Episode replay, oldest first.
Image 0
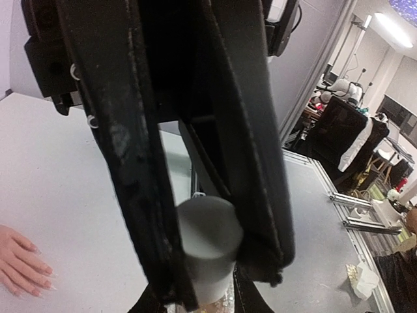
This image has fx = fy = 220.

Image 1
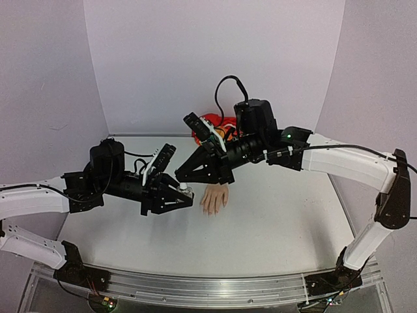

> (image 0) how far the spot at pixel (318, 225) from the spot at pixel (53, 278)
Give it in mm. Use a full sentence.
Taking depth into account, the spot at pixel (318, 225) and the spot at pixel (53, 278) are 658 millimeters apart.
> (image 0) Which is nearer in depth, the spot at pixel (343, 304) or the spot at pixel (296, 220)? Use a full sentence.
Between the spot at pixel (343, 304) and the spot at pixel (296, 220), the one that comes first in depth is the spot at pixel (343, 304).
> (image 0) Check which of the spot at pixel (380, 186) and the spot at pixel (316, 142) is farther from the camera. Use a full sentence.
Of the spot at pixel (380, 186) and the spot at pixel (316, 142), the one farther from the camera is the spot at pixel (380, 186).
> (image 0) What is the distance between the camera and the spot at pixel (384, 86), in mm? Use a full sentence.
The picture puts the spot at pixel (384, 86) at a depth of 3812 millimeters.
